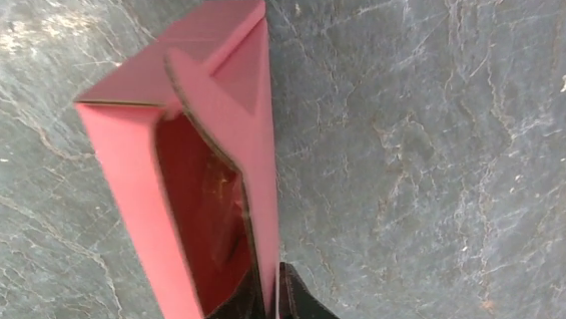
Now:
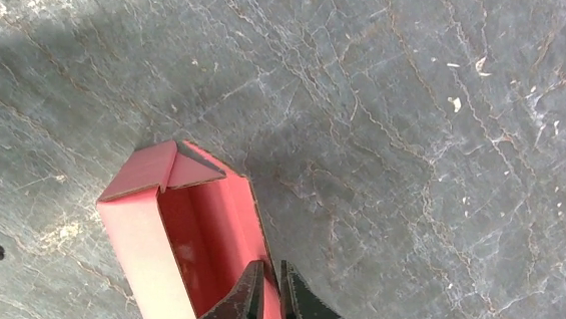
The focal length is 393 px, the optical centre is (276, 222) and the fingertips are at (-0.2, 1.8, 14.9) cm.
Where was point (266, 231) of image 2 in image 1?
[337, 175]
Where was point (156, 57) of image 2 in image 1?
out of view
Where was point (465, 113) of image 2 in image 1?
out of view
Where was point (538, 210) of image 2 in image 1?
[564, 196]
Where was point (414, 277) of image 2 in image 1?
[441, 237]
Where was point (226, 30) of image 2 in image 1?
out of view
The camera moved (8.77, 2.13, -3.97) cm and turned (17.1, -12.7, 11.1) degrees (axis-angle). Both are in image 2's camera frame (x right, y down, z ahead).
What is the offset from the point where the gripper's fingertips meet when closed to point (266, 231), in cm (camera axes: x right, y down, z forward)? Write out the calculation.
In image 1: (337, 175)
Lens distortion: small
With the camera's turn undone = (337, 175) rotated by (-17.1, 12.7, -11.1) degrees = (432, 273)
Shift in x = 432 − 266 = 166 px
Pixels from centre = 432 − 276 = 156 px
Depth = (focal length × move right − pixels from centre × move ahead) ÷ shift = (393 × 8.77 − 156 × (-3.97)) ÷ 166 = (3446.61 − (-619.32)) ÷ 166 = 4065.93 ÷ 166 = 24.5 cm
Right of the camera = (x − centre x) × depth ÷ focal length = (266 − 276) × 24.5 ÷ 393 = -0.6 cm
Down from the camera = (y − centre y) × depth ÷ focal length = (231 − 222) × 24.5 ÷ 393 = 0.6 cm
From the fingertips = (right, down, depth) − fingertips = (-0.6, 0.6, 24.5) − (-0.2, 1.8, 14.9) = (-0.4, -1.2, 9.6) cm
Would closing now pinch that exact spot? no
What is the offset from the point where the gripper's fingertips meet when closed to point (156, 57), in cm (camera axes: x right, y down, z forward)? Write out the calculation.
In image 1: out of view, so can't triangulate
Depth ≈ 19.9 cm
Right of the camera = (x − centre x) × depth ÷ focal length = (156 − 276) × 19.9 ÷ 393 = -6.1 cm
Down from the camera = (y − centre y) × depth ÷ focal length = (57 − 222) × 19.9 ÷ 393 = -8.4 cm
From the fingertips = (right, down, depth) − fingertips = (-6.1, -8.4, 19.9) − (-0.2, 1.8, 14.9) = (-5.9, -10.2, 5.0) cm
Would closing now pinch that exact spot? no
